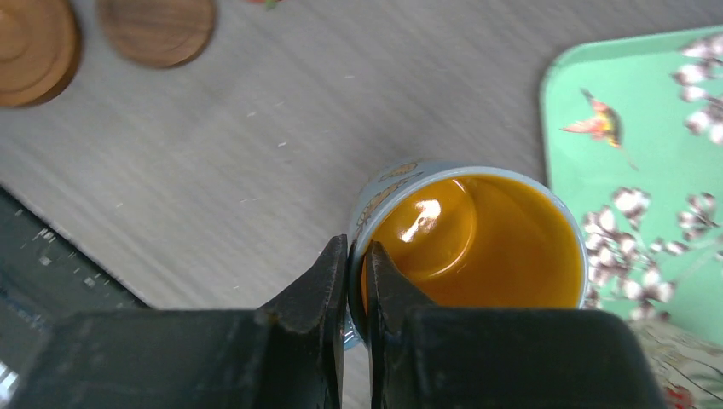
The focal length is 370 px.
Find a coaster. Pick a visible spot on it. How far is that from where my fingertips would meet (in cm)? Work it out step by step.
Where the fingertips would meet: pixel (355, 247), depth ≈ 14.9 cm
Coaster: pixel (159, 30), depth ≈ 28.6 cm
Ahead = object depth - fingertip depth = 28.6 - 14.9 = 13.7 cm
Right of the fingertips ≈ -15.7 cm
Down from the fingertips ≈ -15.4 cm
Total distance = √(ahead² + right² + down²) = √(13.7² + (-15.7)² + (-15.4)²) = 25.9 cm
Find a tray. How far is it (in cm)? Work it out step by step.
Location: (631, 102)
Opposite edges: (631, 38), (631, 319)
Apparent size = 319 - 38 = 281 px
Physical size ≈ 24.0 cm
Distance = focal length × physical size / apparent size = 370 × 24.0 / 281 = 31.6 cm
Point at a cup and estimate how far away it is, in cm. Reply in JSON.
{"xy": [475, 229], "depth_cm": 18.8}
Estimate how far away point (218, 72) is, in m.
0.30
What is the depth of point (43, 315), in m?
0.30
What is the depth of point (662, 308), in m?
0.33
